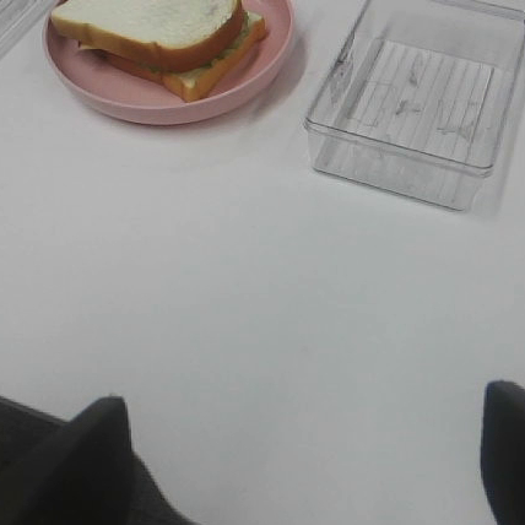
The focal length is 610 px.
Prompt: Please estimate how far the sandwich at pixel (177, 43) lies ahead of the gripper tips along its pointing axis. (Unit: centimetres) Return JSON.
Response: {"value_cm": 39.1}

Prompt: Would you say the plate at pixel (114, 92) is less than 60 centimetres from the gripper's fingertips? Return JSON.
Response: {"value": true}

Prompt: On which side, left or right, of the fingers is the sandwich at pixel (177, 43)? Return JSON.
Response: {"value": "left"}

